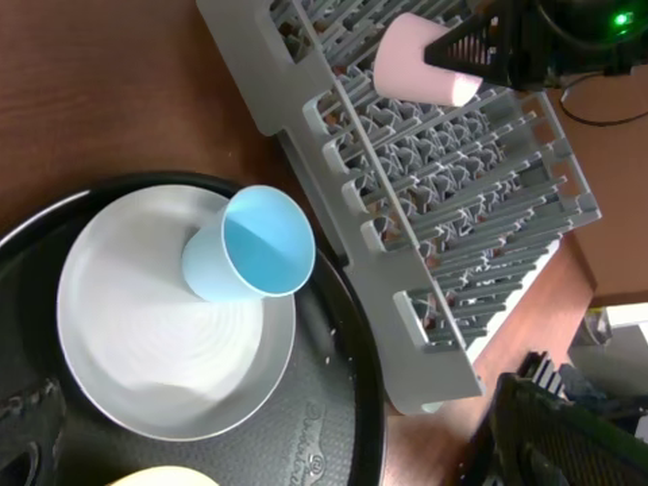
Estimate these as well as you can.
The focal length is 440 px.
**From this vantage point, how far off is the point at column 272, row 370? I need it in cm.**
35.4 cm

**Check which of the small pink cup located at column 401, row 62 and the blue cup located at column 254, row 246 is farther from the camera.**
The small pink cup

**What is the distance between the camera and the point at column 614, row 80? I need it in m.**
0.753 m

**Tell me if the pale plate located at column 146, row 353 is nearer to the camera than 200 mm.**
No

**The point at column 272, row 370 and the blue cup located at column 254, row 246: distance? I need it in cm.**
10.9 cm

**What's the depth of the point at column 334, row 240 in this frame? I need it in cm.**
43.6 cm

